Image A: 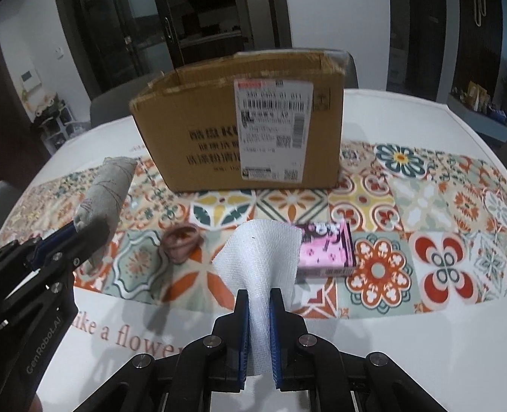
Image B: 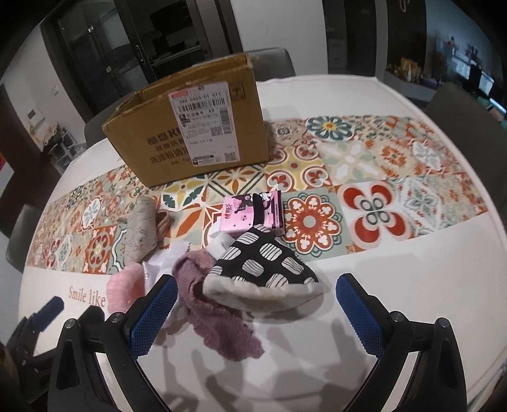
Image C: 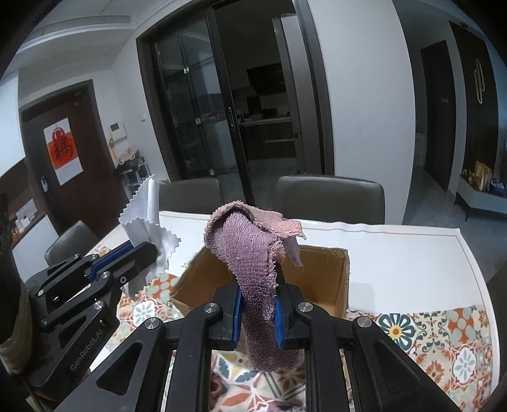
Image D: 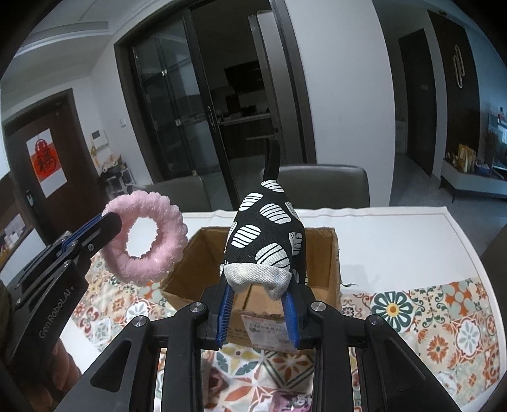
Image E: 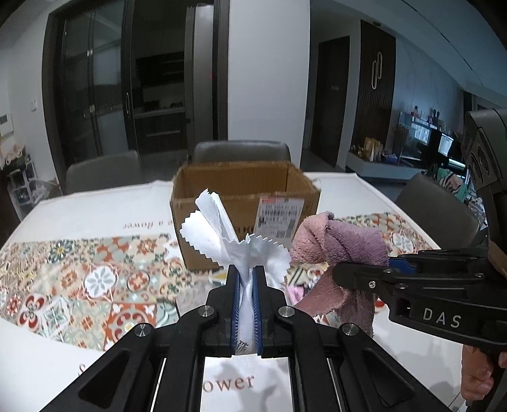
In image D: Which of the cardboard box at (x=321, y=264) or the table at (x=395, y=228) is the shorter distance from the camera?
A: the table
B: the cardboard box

B: the cardboard box

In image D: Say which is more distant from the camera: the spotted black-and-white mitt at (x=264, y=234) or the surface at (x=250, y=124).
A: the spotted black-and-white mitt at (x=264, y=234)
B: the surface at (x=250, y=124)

B: the surface at (x=250, y=124)

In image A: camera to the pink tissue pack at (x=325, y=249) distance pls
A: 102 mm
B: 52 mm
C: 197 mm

C: 197 mm

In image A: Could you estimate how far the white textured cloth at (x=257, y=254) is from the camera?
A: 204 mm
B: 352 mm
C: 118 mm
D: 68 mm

C: 118 mm

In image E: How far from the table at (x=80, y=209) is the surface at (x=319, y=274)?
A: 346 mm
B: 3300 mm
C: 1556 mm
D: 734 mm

D: 734 mm

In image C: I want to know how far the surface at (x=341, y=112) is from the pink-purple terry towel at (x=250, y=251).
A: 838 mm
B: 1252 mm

B: 1252 mm

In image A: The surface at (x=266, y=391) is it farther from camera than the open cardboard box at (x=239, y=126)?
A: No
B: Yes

A: No

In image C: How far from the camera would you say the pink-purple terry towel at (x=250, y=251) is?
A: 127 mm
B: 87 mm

B: 87 mm

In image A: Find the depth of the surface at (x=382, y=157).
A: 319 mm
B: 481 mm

A: 319 mm

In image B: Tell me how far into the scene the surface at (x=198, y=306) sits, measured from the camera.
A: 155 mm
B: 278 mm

A: 155 mm

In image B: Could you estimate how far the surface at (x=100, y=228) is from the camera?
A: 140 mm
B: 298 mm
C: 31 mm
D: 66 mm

B: 298 mm

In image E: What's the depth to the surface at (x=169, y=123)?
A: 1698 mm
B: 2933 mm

B: 2933 mm

